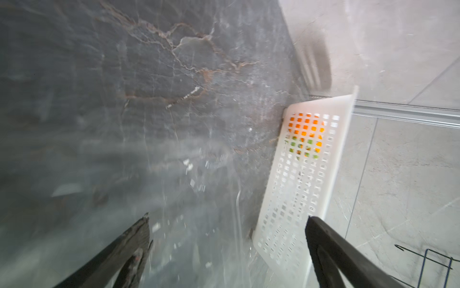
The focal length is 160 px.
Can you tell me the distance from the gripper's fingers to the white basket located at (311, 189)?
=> 20.8 cm.
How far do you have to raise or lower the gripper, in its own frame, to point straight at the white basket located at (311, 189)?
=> 9.5 cm down.
